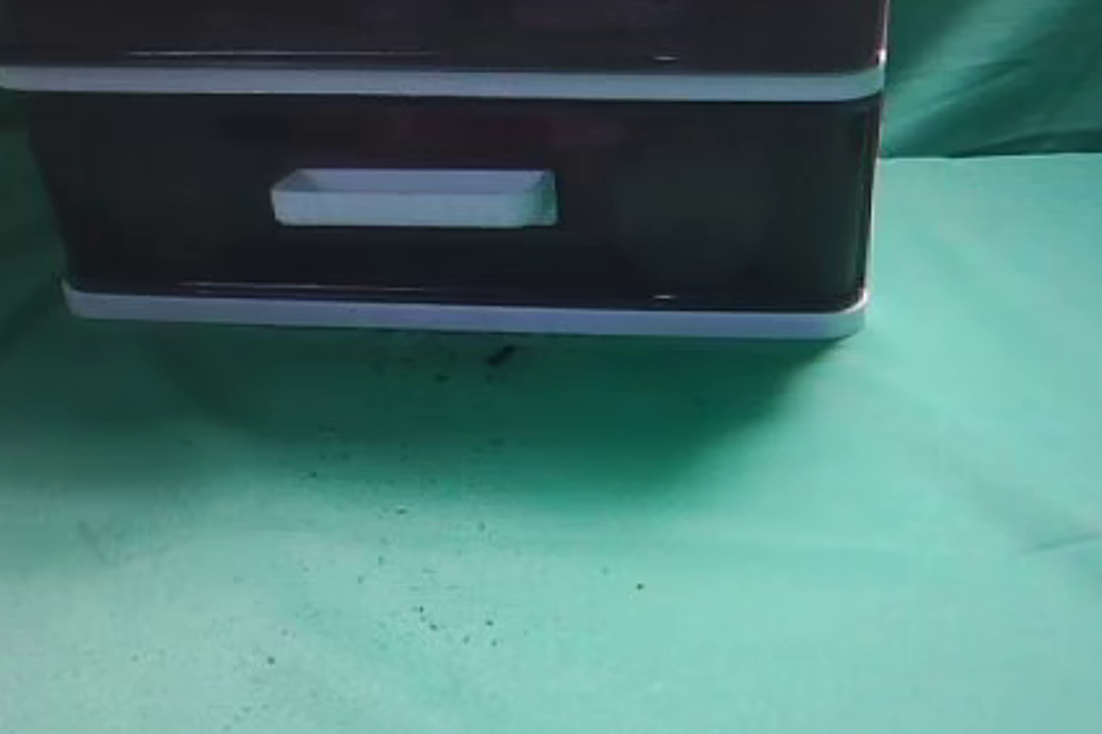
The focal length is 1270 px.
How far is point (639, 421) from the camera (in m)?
0.431
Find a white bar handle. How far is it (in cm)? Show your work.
Location: (410, 201)
Opposite edges: (270, 198), (556, 198)
Size in pixels = 556 − 270 = 286 px
Real size ≈ 9.8 cm
Depth = focal length × real size ÷ size in pixels = 1270 × 9.8 ÷ 286 = 43.5 cm
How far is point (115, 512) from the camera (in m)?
0.395
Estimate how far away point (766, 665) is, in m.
0.325
